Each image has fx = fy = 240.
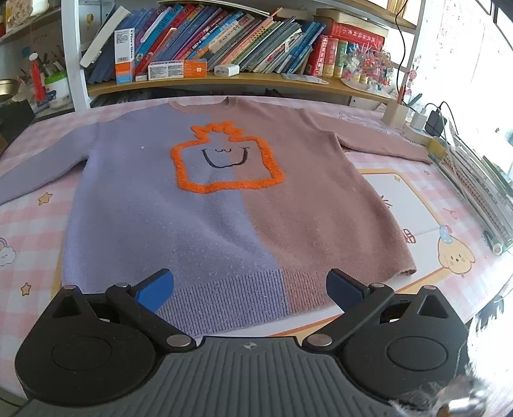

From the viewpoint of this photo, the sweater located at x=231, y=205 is 10 in away.
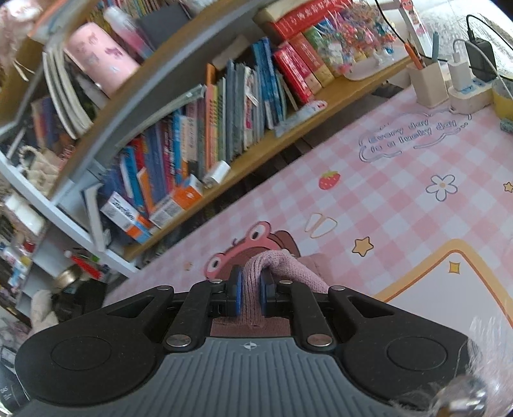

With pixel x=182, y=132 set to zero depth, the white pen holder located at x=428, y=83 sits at -9 in.
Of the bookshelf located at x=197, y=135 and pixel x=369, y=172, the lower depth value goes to pixel x=369, y=172.
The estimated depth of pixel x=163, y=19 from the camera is 11 in.
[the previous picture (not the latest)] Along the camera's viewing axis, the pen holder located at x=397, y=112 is 20 in out.
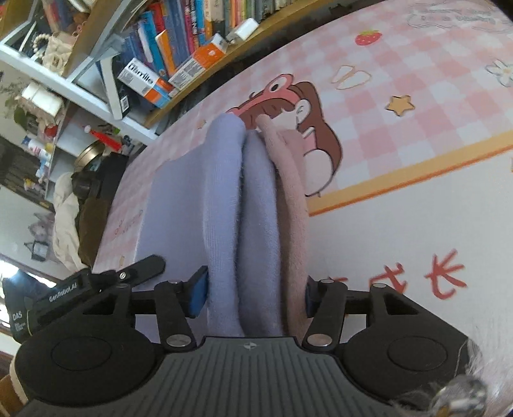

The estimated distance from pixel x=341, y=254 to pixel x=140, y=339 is 5 in.
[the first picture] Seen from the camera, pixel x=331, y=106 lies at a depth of 22 in.
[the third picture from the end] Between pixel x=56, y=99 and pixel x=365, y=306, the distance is 30 in.
